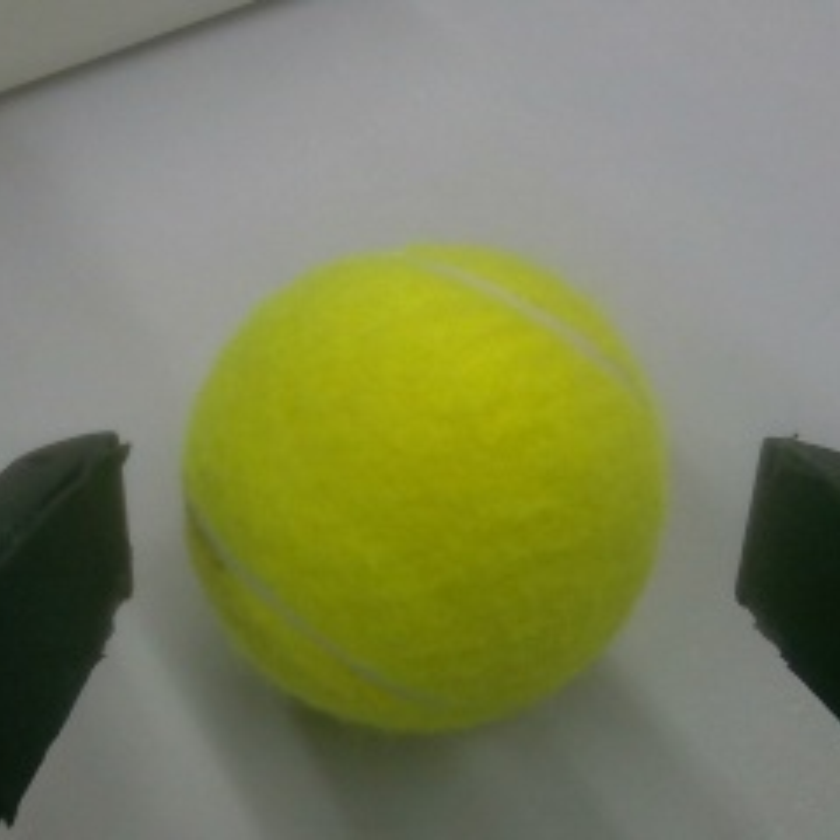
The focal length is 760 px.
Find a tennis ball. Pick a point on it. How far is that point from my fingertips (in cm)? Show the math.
Where the fingertips would meet: at (423, 464), depth ≈ 11.2 cm
Tennis ball: at (421, 456), depth ≈ 8.1 cm
Ahead = object depth - fingertip depth = 8.1 - 11.2 = -3.1 cm
Right of the fingertips ≈ -0.3 cm
Down from the fingertips ≈ -0.3 cm
Total distance = √(ahead² + right² + down²) = √((-3.1)² + (-0.3)² + (-0.3)²) = 3.1 cm
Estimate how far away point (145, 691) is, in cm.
12.8
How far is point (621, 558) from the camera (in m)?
0.088
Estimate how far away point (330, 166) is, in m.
0.205
